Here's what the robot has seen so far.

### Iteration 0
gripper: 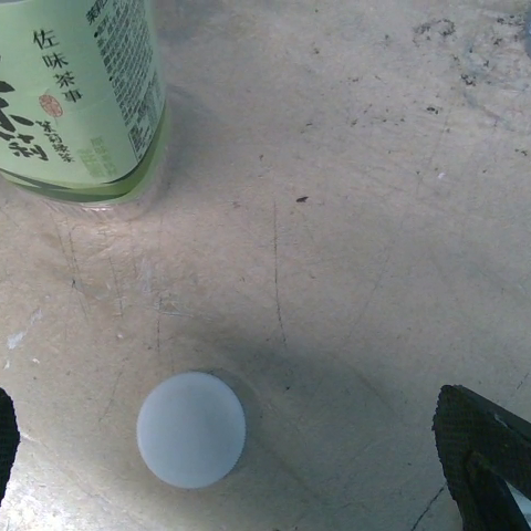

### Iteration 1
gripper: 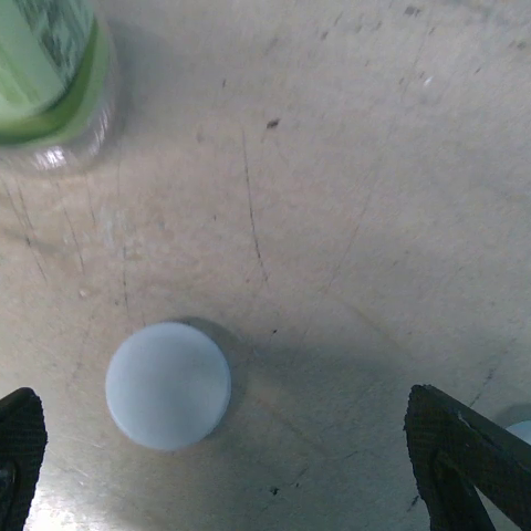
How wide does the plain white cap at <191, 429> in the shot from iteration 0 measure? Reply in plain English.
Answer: Probably around 3.9 centimeters.
